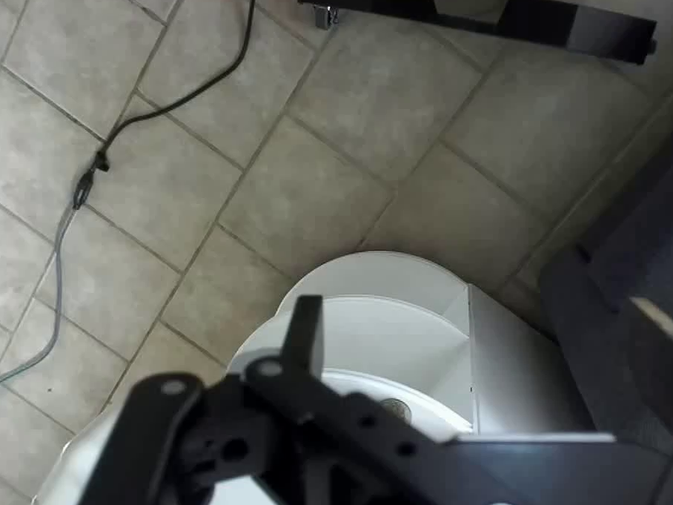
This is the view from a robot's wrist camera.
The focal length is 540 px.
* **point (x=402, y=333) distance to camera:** 87.5 cm
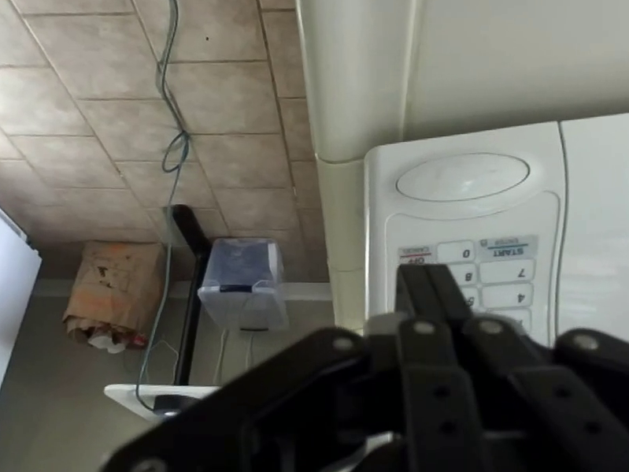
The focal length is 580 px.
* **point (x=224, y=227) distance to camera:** 231.2 cm
